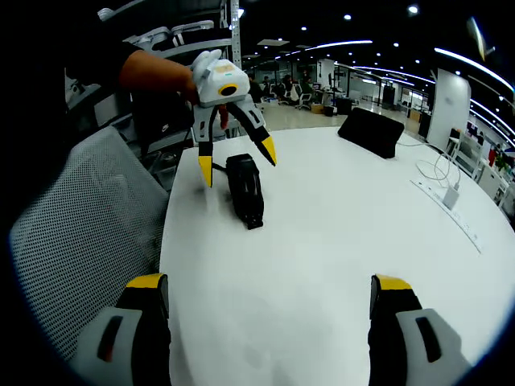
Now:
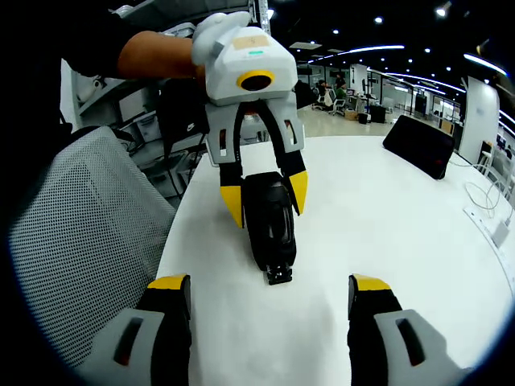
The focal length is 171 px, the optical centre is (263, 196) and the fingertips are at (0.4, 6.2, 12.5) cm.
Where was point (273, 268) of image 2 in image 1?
[250, 217]
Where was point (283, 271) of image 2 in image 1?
[256, 218]
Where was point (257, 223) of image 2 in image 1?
[237, 183]
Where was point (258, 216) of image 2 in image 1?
[237, 180]
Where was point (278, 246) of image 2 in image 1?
[252, 198]
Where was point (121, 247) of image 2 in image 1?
[120, 231]
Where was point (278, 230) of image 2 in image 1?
[251, 187]
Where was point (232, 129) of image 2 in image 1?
[208, 121]
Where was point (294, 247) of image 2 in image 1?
[262, 200]
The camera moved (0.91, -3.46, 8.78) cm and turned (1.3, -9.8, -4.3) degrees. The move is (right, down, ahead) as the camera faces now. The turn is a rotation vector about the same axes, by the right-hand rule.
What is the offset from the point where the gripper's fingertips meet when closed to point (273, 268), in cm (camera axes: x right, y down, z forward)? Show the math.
Same point in image 1: (250, 217)
Lens distortion: too large to triangulate
Depth ≈ 15.8 cm
Right of the camera ≈ 1.0 cm
Down from the camera ≈ 7.1 cm
From the fingertips = (right, down, depth) - fingertips = (1.0, 7.1, 15.8) - (0.4, 6.2, 12.5) = (0.6, 0.9, 3.3) cm
Is that point where the fingertips would close? no
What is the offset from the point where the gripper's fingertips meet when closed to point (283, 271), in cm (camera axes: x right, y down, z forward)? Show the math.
Same point in image 1: (256, 218)
Lens distortion: too large to triangulate
Depth ≈ 15.7 cm
Right of the camera ≈ 2.0 cm
Down from the camera ≈ 7.4 cm
From the fingertips = (right, down, depth) - fingertips = (2.0, 7.4, 15.7) - (0.4, 6.2, 12.5) = (1.6, 1.2, 3.2) cm
Is that point where the fingertips would close? no
